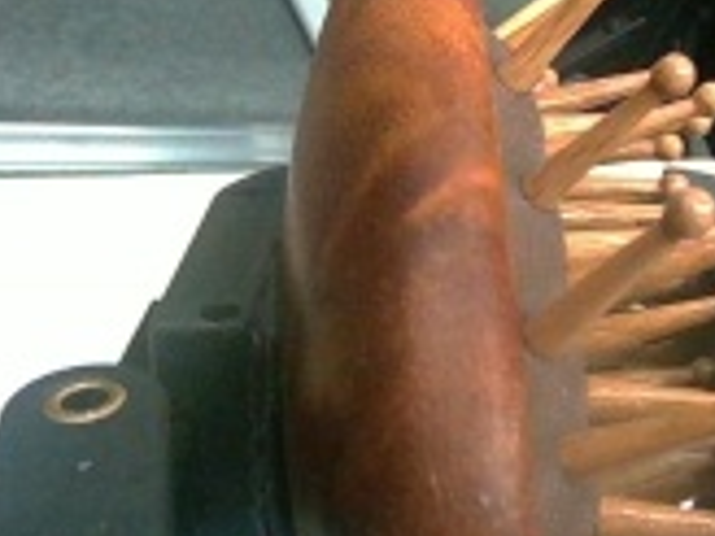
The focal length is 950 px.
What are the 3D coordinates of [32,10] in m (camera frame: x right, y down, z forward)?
(-0.473, -0.377, 1.380)

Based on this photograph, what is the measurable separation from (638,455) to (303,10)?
1.56 meters

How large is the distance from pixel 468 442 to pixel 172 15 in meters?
1.52

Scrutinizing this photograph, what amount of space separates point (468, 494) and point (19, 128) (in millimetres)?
1254

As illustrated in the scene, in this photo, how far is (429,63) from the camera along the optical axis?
7.9 cm

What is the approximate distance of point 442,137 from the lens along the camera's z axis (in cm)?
7.4

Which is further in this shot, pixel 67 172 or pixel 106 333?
pixel 67 172

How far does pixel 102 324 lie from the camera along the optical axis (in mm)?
328

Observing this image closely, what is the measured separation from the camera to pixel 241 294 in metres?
0.09

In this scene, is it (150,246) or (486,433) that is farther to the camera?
(150,246)

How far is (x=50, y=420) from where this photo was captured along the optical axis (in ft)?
0.24

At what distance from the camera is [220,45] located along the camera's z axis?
1482mm

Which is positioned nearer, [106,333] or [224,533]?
[224,533]

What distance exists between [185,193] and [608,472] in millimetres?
338

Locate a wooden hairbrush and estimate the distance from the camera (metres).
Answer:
[433, 346], 0.066 metres

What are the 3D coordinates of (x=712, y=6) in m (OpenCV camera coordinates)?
(0.525, -0.387, 1.356)

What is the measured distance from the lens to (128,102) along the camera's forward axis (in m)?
1.33

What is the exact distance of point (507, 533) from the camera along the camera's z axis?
0.06 meters
